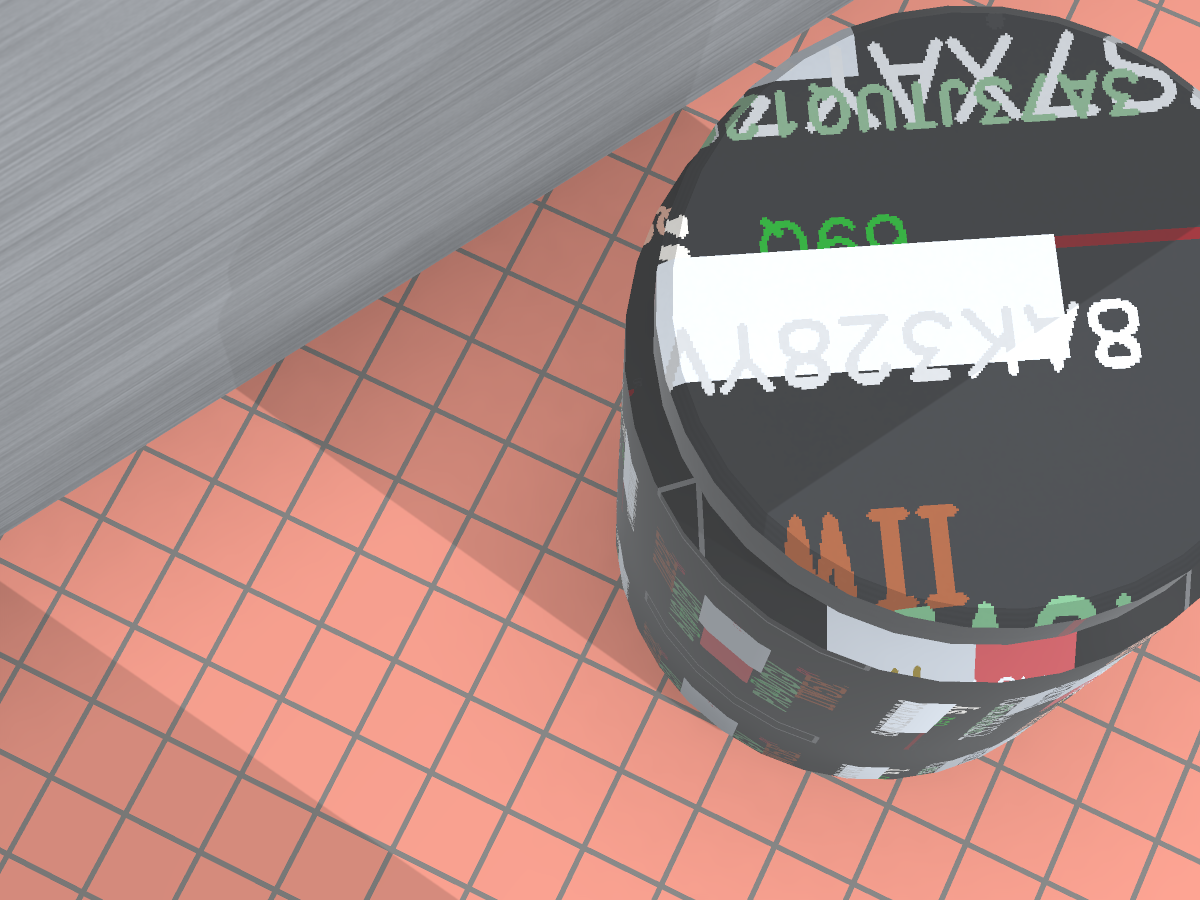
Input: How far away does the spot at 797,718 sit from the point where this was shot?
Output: It's 331 mm away.
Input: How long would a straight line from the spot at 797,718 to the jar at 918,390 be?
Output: Straight line: 81 mm.
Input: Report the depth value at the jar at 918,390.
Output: 266 mm.
